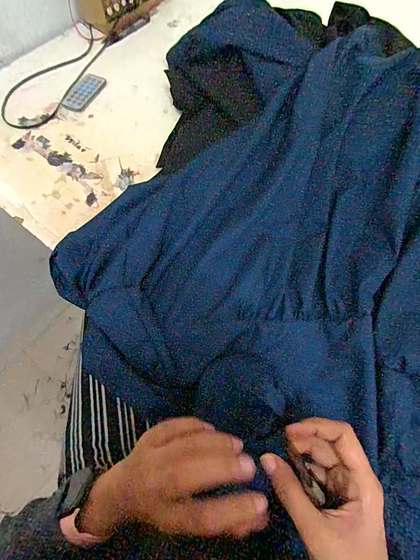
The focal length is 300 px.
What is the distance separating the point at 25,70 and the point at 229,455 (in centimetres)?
67.6

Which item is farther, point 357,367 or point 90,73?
point 90,73

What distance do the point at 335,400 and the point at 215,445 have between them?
17.9cm

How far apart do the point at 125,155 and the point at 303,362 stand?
1.309ft

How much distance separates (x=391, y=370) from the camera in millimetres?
318

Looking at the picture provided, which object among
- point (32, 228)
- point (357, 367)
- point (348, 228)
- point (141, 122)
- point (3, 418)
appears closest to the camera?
point (357, 367)

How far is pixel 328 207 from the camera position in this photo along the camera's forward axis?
1.262 ft

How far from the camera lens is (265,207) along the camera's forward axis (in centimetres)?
39.0

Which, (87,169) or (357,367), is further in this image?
(87,169)

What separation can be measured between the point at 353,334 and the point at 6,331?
1.134 m

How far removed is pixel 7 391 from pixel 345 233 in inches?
51.98

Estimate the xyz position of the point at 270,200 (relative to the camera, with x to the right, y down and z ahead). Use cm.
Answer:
(8.0, -10.5, 39.0)

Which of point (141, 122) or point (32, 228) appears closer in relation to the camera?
point (32, 228)

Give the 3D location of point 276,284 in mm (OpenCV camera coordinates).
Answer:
(84, 6, 379)

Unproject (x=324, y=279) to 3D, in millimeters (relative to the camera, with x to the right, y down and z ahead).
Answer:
(142, -1, 368)

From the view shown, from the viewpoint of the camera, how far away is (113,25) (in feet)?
1.877

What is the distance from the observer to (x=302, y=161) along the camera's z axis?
39.0 cm

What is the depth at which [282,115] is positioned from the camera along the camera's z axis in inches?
15.68

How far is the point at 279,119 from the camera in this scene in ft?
1.302

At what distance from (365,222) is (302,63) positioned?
246mm

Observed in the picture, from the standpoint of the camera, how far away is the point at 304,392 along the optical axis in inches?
13.35

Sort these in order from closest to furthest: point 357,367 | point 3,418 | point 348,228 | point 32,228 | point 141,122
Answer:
point 357,367 < point 348,228 < point 32,228 < point 141,122 < point 3,418

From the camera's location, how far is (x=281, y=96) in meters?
0.404
